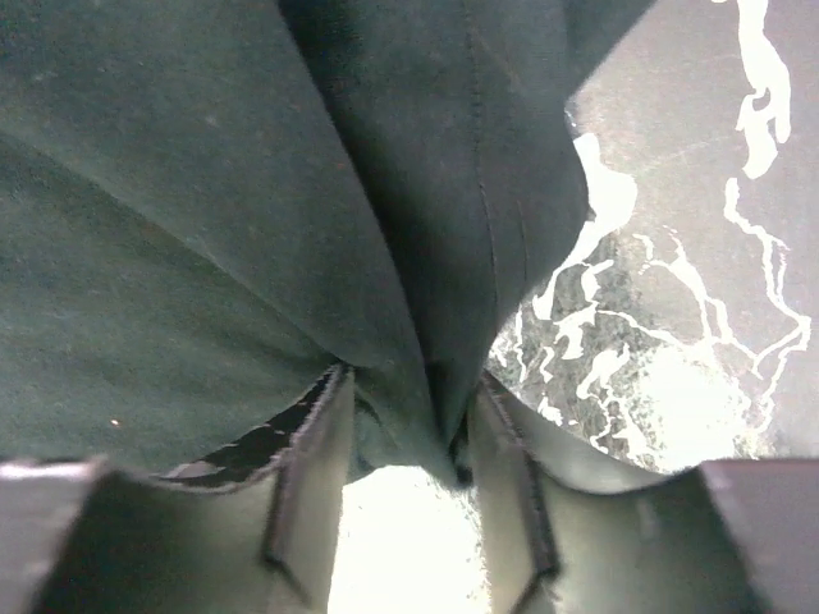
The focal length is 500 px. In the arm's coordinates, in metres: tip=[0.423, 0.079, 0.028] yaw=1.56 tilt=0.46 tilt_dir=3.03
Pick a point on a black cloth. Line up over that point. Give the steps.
Black cloth: pixel (257, 195)
Going straight down, the gripper lands at: (408, 377)
Gap right in the picture: about -0.034 m
Gap up in the picture: about 0.058 m
Picture right, in the arm's axes = (cos(yaw), sin(yaw)) = (cos(1.56), sin(1.56)) = (0.011, 1.000)
Picture up, in the arm's axes = (-sin(yaw), cos(yaw)) = (-1.000, 0.011)
Move = gap right * picture right + gap up * picture up = -0.034 * (0.011, 1.000) + 0.058 * (-1.000, 0.011) = (-0.058, -0.033) m
Goal = tip + move = (0.423, 0.079) + (-0.058, -0.033) = (0.365, 0.046) m
Length of the move = sqrt((-0.058)^2 + (-0.033)^2) = 0.067 m
Lined up to begin with (within 0.02 m)? 0.067 >= 0.02, so no
